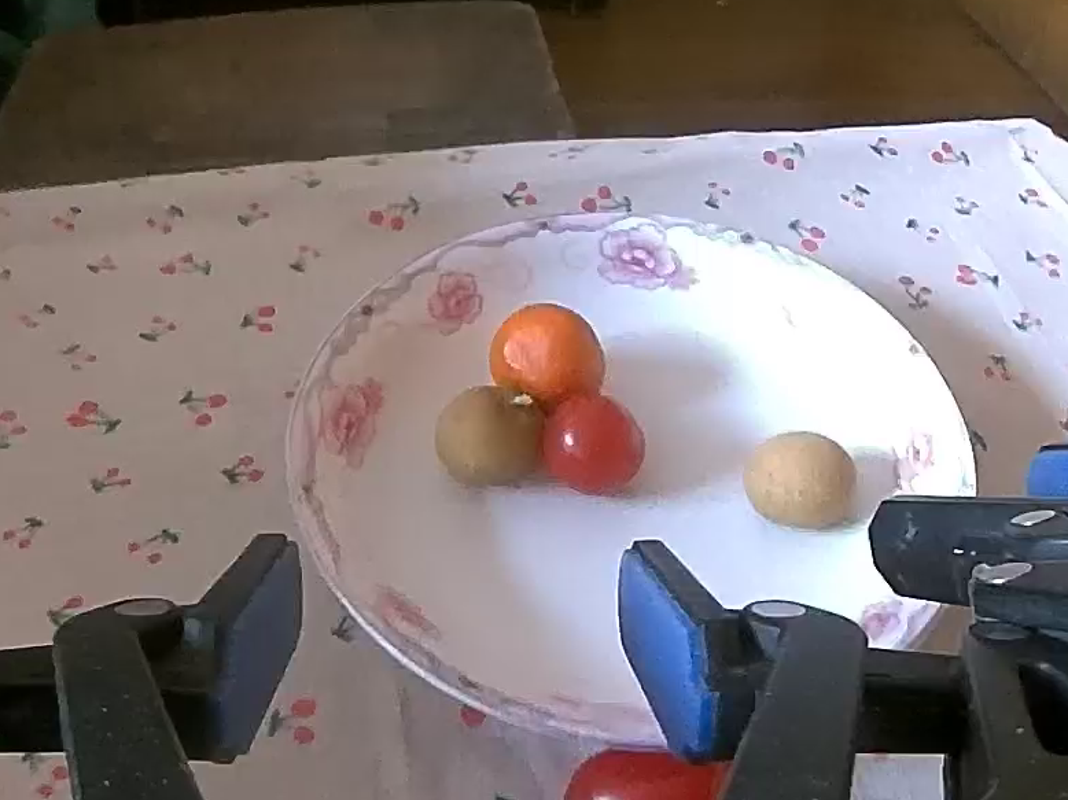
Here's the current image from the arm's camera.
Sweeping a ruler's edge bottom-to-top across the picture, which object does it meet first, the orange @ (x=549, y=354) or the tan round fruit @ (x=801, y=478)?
the tan round fruit
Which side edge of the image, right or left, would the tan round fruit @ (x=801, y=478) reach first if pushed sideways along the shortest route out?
right
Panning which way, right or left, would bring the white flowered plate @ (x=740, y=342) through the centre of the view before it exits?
right
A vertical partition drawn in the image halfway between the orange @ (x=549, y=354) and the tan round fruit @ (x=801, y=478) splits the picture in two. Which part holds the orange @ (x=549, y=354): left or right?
left
